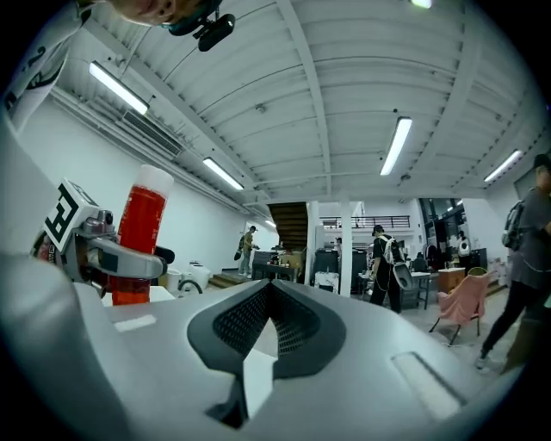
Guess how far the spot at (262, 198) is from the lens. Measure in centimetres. ~411 cm
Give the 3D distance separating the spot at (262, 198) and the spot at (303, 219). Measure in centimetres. ~153 cm
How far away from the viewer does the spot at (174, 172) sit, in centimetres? ~233 cm
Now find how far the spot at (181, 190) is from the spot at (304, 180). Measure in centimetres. ~306 cm
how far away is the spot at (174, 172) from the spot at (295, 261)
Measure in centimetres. ~340 cm
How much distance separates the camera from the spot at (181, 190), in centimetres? ~282 cm
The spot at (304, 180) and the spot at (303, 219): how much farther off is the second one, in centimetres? ~129 cm
